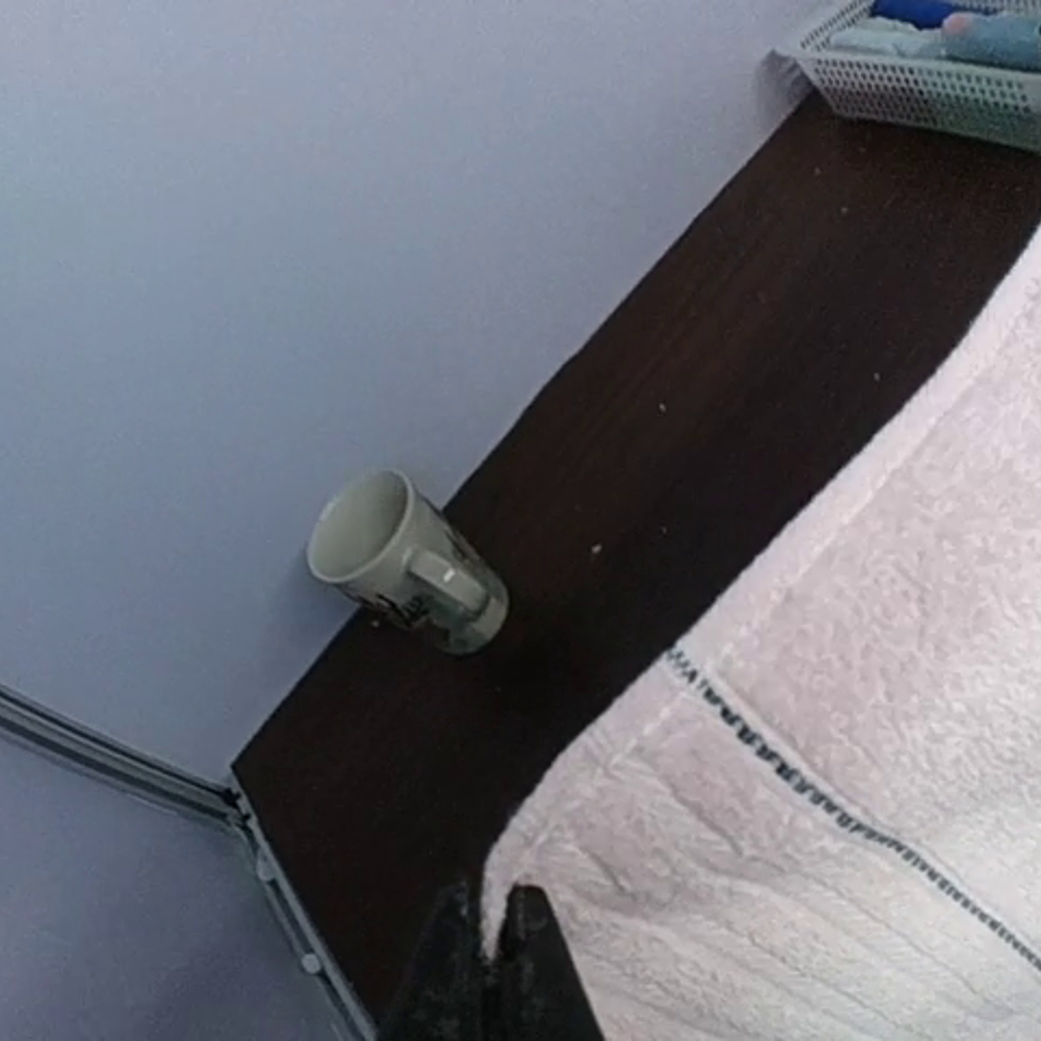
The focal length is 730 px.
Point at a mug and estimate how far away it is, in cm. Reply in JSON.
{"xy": [410, 541], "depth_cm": 46.5}
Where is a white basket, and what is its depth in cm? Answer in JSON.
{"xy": [1026, 109], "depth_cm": 43.4}
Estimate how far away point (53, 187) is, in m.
0.393
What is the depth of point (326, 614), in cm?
64.9
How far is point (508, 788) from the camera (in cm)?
47.7
